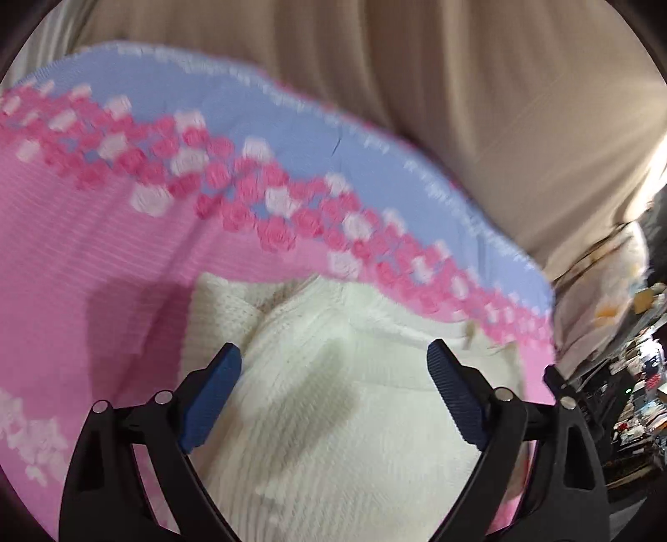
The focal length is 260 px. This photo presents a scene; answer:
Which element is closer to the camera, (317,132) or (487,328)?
(317,132)

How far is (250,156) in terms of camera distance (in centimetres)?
23.5

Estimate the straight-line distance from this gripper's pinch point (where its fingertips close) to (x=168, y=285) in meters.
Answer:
0.115

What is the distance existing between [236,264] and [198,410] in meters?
0.131

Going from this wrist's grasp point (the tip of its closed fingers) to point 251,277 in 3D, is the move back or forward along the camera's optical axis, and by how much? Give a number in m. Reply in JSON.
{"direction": "forward", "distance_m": 0.058}

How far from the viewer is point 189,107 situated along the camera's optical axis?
21.0 centimetres

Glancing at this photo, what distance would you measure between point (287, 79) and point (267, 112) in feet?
0.674

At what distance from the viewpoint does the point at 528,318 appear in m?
0.521

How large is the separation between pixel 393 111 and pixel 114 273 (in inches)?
20.45

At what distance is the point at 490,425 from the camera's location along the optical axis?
0.199 ft

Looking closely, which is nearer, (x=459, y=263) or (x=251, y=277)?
(x=251, y=277)

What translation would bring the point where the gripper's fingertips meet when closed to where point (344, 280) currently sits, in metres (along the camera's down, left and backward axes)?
(-0.030, -0.012, -0.106)

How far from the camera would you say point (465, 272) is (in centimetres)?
39.0

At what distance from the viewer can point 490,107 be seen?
31.9cm

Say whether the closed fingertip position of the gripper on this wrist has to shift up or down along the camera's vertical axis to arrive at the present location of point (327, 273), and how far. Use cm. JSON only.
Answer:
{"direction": "up", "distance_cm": 3.6}

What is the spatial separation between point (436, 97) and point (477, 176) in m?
0.207

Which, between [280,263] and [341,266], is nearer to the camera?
[280,263]

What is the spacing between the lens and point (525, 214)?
20.26 inches

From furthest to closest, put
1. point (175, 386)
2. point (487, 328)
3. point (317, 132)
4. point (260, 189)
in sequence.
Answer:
point (487, 328) → point (317, 132) → point (260, 189) → point (175, 386)

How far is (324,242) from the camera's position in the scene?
0.246 meters

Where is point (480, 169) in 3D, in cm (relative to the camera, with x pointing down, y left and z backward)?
(-22.5, -31.5, -44.7)

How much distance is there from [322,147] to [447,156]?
31.1 centimetres

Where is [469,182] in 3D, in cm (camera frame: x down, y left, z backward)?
(-20.8, -31.1, -49.6)

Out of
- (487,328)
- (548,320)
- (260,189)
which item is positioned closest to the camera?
(260,189)

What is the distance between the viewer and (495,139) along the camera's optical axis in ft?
1.219

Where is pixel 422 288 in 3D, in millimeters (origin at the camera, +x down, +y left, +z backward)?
(16, -112, -303)

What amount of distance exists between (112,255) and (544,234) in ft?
2.889
